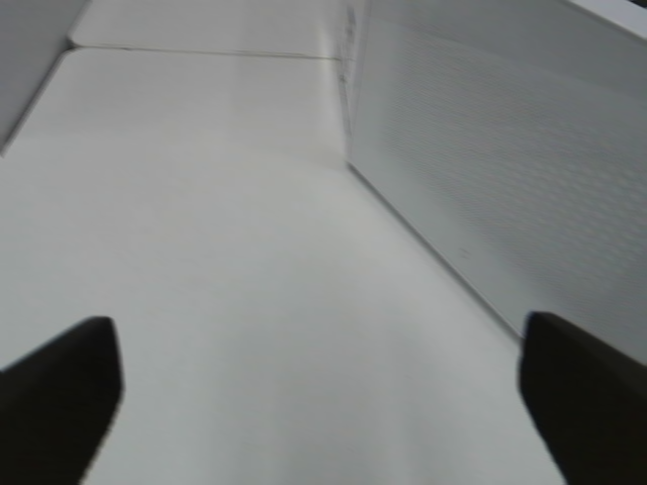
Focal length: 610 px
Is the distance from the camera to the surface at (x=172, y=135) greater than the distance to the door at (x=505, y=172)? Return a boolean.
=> True
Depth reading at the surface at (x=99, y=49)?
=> Approx. 64.1 centimetres.
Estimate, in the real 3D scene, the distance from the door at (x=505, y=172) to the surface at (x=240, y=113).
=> Approx. 29.5 centimetres.
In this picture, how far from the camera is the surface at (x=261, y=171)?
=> Approx. 51.1 centimetres.
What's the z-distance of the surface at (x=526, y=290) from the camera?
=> Approx. 37.6 centimetres.
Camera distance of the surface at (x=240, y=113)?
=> Approx. 56.8 centimetres.
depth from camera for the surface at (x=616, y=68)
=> Approx. 26.4 centimetres.
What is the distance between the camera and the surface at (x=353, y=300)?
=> Approx. 41.7 centimetres.
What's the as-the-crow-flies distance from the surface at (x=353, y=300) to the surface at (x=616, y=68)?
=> Approx. 21.8 centimetres.
